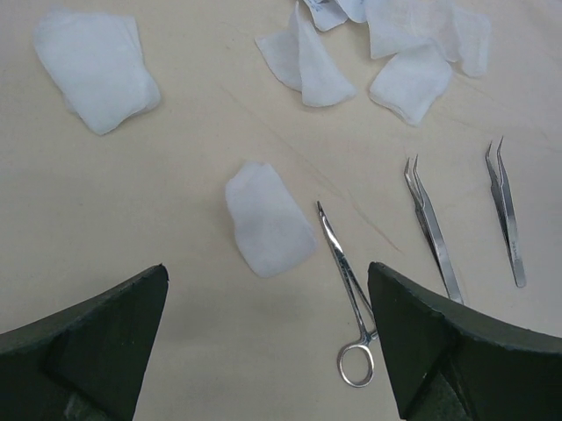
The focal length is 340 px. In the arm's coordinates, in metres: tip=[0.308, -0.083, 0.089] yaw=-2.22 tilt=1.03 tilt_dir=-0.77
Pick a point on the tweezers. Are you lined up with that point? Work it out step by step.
Tweezers: pixel (500, 184)
Going straight down, the gripper lands at: (248, 271)
Error right in the image ≈ 0.202 m
Error up in the image ≈ 0.070 m
Image right, in the arm's axes = (cos(yaw), sin(yaw)) = (cos(-2.22), sin(-2.22)) = (-0.605, -0.797)
Image up, in the arm's axes = (-sin(yaw), cos(yaw)) = (0.797, -0.605)
Move = error right × image right + error up × image up = 0.202 × (-0.605, -0.797) + 0.070 × (0.797, -0.605) = (-0.066, -0.203) m
Target = tip + move = (0.308, -0.083) + (-0.066, -0.203) = (0.242, -0.286) m
Length of the move = √((-0.066)² + (-0.203)²) = 0.213 m
Lined up (within 0.02 m)? 0.213 ≥ 0.02, so no
